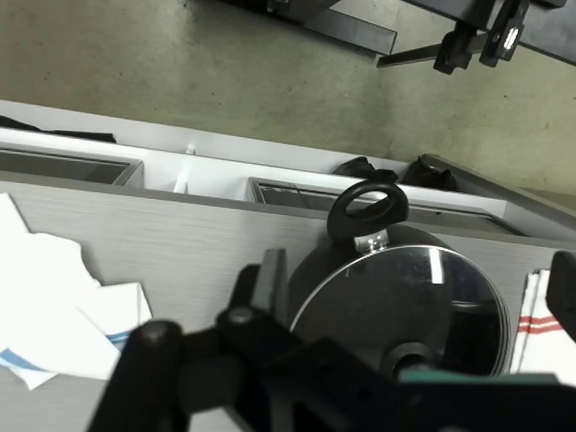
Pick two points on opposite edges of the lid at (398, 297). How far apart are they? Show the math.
True span ≈ 13.5 cm
Endpoints: (397, 246), (400, 369)
Span in the image = √((400 − 397)² + (369 − 246)²) = 123 px
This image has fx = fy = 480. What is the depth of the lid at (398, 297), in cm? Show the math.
Depth = focal length × true span / span in the image = 480 × 13.5 / 123 = 52.7 cm
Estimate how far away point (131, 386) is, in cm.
9.1
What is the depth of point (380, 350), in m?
0.55
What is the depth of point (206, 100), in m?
1.51
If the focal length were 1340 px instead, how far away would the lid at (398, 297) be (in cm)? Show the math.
Depth = focal length × true span / span in the image = 1340 × 13.5 / 123 = 147.1 cm
